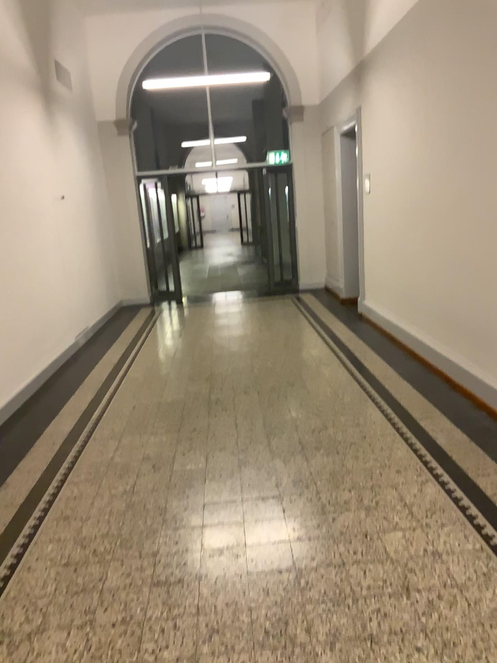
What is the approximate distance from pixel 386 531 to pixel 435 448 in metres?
0.89

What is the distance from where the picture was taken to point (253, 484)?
2.97 m

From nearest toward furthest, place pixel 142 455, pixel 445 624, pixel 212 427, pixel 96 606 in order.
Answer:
pixel 445 624 → pixel 96 606 → pixel 142 455 → pixel 212 427

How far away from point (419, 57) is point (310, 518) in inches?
149

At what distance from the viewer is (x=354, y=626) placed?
1946 millimetres

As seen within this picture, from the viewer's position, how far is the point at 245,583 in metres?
2.21

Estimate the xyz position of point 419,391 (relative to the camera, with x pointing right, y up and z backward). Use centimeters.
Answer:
(128, -50, -412)

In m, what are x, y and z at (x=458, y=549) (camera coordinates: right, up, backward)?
(0.89, -0.95, -2.33)

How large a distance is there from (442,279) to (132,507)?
9.70 ft

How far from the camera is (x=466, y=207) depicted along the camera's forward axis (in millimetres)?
3969

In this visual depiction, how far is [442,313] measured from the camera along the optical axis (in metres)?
4.46

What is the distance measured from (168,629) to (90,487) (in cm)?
125

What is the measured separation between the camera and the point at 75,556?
2463 mm

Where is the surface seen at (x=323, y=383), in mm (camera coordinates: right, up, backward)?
(618, -479, -4488)

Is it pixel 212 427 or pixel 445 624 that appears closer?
pixel 445 624

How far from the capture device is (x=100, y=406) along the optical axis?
4.35 metres

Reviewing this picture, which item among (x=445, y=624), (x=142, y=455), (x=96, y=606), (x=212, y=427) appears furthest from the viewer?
(x=212, y=427)

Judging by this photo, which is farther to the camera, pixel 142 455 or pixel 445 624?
pixel 142 455

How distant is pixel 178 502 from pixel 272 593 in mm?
851

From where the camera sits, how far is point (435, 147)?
4.30m

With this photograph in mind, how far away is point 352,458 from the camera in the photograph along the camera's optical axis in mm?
3180

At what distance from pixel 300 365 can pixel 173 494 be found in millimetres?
2297
